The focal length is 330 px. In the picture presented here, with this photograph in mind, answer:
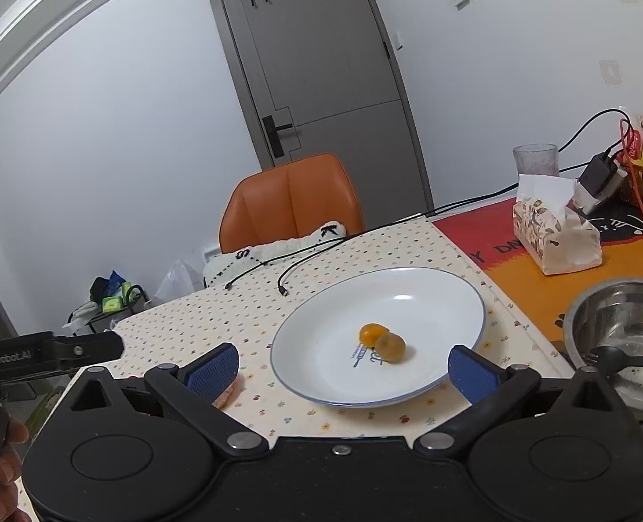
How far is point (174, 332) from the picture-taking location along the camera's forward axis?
0.508m

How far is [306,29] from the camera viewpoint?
1468mm

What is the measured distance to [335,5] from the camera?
1.423 metres

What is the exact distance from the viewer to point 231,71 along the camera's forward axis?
1.516m

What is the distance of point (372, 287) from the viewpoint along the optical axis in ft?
1.248

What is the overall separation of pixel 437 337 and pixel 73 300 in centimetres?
251.0

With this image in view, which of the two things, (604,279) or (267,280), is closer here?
(604,279)

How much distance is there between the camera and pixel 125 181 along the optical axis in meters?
1.672

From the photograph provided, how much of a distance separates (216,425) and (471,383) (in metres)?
0.086

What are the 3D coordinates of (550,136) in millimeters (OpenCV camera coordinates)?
(624, -353, 697)

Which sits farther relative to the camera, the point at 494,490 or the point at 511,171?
the point at 511,171

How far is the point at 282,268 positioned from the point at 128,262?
1690 millimetres

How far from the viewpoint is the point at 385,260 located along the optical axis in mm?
505

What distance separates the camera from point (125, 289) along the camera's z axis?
1.747 metres

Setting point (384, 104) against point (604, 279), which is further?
point (384, 104)

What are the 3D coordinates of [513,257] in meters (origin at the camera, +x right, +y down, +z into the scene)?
(0.258, -0.006, 0.390)

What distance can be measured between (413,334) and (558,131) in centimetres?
76.3
